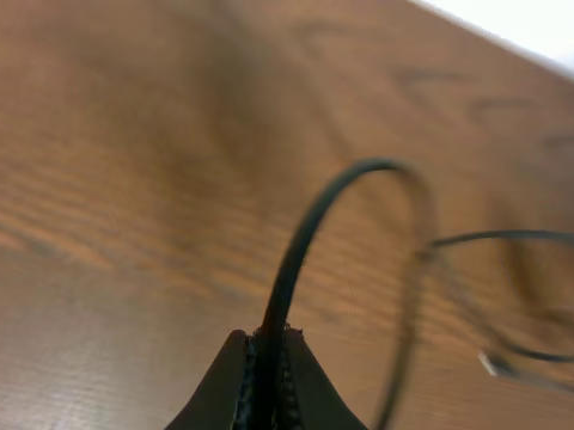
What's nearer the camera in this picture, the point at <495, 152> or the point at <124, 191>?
the point at <124, 191>
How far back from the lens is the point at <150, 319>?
10.6 inches
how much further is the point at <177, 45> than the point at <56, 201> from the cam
2.1 inches
